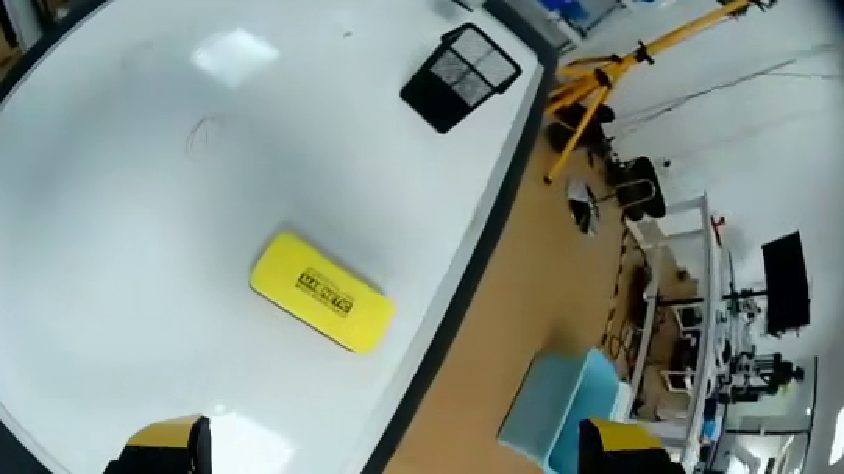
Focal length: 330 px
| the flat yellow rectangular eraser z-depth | 9.4 inches |
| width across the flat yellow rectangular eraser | 2.0 inches |
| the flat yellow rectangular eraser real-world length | 4.4 inches |
